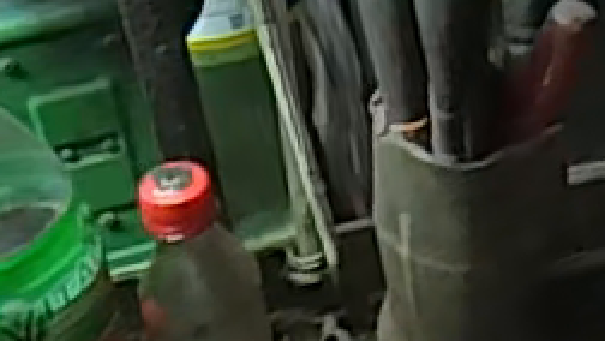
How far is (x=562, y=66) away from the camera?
564mm

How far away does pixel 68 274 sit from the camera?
539 mm

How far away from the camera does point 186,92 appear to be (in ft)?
2.054

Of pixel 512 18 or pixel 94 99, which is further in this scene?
pixel 94 99

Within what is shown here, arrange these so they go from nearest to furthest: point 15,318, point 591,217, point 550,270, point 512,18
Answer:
point 15,318
point 512,18
point 550,270
point 591,217

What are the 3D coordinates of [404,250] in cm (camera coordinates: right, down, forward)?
(4.6, 3.6, 60.8)

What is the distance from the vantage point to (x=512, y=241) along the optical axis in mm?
626

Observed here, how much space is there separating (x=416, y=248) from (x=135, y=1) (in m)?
0.164

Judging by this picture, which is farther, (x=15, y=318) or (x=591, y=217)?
(x=591, y=217)

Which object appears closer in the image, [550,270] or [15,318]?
[15,318]

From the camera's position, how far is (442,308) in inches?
24.28

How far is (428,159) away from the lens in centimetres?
57.1

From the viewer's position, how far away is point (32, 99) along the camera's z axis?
79.0 centimetres

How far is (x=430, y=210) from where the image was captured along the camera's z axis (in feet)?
1.917

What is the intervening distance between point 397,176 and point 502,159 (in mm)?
47

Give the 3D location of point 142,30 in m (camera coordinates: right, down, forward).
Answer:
(-0.069, -0.061, 0.593)

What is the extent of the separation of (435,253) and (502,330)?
0.200 feet

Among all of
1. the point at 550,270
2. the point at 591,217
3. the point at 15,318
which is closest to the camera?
the point at 15,318

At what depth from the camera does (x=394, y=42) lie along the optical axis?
572 mm

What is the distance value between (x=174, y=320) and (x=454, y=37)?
173mm

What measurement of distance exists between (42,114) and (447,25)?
35.2cm

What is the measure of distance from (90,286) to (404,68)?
160 mm

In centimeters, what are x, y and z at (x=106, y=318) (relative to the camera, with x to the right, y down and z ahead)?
(-8.1, 6.1, 56.8)
